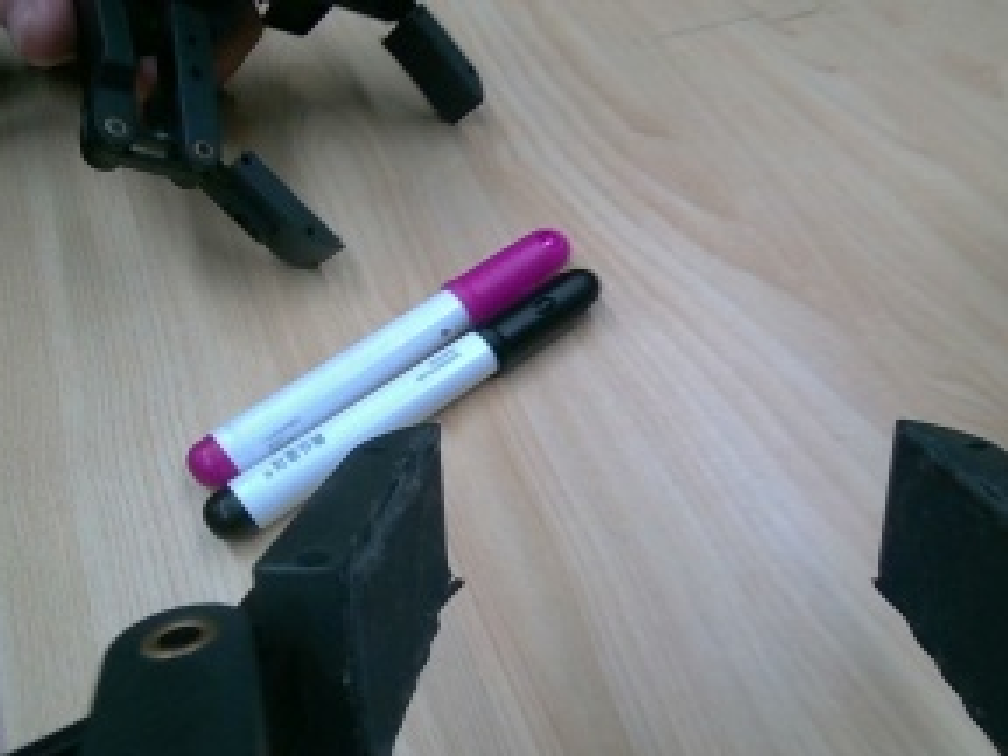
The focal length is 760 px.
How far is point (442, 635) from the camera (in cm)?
19.4
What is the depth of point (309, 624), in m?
0.067
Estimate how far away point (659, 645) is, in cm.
19.6
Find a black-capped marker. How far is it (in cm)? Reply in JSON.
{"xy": [278, 481], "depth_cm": 19.9}
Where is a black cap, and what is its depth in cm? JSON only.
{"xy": [526, 327], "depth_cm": 23.4}
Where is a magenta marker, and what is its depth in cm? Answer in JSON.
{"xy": [502, 281], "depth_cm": 24.2}
